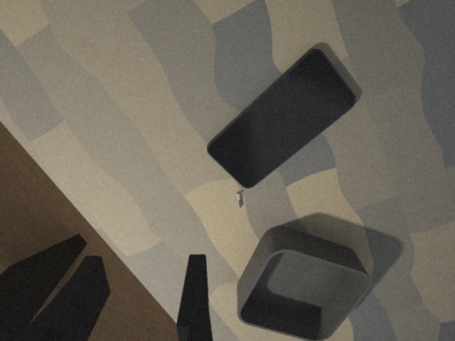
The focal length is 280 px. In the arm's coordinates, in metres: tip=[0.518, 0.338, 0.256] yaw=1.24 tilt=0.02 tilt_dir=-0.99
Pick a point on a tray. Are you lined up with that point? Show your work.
Tray: at (300, 285)
Going straight down, the gripper lands at: (202, 125)
Error right in the picture ≈ 0.129 m
Error up in the picture ≈ -0.241 m
Picture right, in the arm's axes = (cos(yaw), sin(yaw)) = (cos(1.24), sin(1.24)) = (0.325, 0.946)
Picture up, in the arm's axes = (-sin(yaw), cos(yaw)) = (-0.946, 0.325)
Move = error right · picture right + error up · picture up = 0.129 · (0.325, 0.946) + (-0.241) · (-0.946, 0.325) = (0.270, 0.044) m
New position = tip + move = (0.518, 0.338) + (0.270, 0.044) = (0.788, 0.382) m
Distance to move = √(0.270² + 0.044²) = 0.274 m
Lined up (within 0.02 m)? 0.274 ≥ 0.02, so no
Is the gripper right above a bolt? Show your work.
Bolt: at (239, 199)
Going straight down, the gripper lands at: (202, 125)
Error right in the picture ≈ 0.041 m
Error up in the picture ≈ -0.094 m
Picture right, in the arm's axes = (cos(yaw), sin(yaw)) = (cos(1.24), sin(1.24)) = (0.325, 0.946)
Picture up, in the arm's axes = (-sin(yaw), cos(yaw)) = (-0.946, 0.325)
Move = error right · picture right + error up · picture up = 0.041 · (0.325, 0.946) + (-0.094) · (-0.946, 0.325) = (0.102, 0.008) m
New position = tip + move = (0.518, 0.338) + (0.102, 0.008) = (0.620, 0.346) m
Distance to move = √(0.102² + 0.008²) = 0.102 m
Lined up (within 0.02 m)? 0.102 ≥ 0.02, so no
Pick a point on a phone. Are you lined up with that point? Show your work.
Phone: at (282, 119)
Going straight down, the gripper lands at: (202, 125)
Error right in the picture ≈ 0.088 m
Error up in the picture ≈ 0.007 m
Picture right, in the arm's axes = (cos(yaw), sin(yaw)) = (cos(1.24), sin(1.24)) = (0.325, 0.946)
Picture up, in the arm's axes = (-sin(yaw), cos(yaw)) = (-0.946, 0.325)
Move = error right · picture right + error up · picture up = 0.088 · (0.325, 0.946) + 0.007 · (-0.946, 0.325) = (0.022, 0.086) m
New position = tip + move = (0.518, 0.338) + (0.022, 0.086) = (0.540, 0.424) m
Distance to move = √(0.022² + 0.086²) = 0.089 m
Lined up (within 0.02 m)? 0.089 ≥ 0.02, so no
